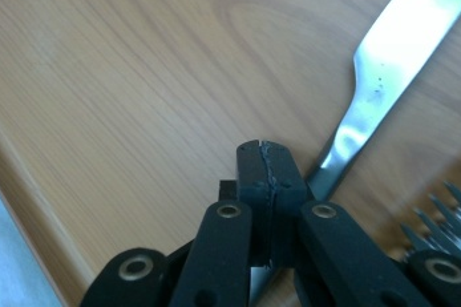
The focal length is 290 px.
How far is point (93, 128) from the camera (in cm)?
14.1
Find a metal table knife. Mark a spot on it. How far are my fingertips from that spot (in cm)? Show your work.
Where the fingertips would meet: pixel (258, 163), depth ~ 11.2 cm
Metal table knife: pixel (419, 16), depth ~ 9.8 cm
Ahead = object depth - fingertip depth = 9.8 - 11.2 = -1.4 cm
Right of the fingertips ~ 5.4 cm
Down from the fingertips ~ -5.1 cm
Straight-line distance = sqrt(ahead**2 + right**2 + down**2) = sqrt((-1.4)**2 + 5.4**2 + (-5.1)**2) = 7.6 cm
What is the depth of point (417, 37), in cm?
9.8
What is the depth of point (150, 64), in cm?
13.4
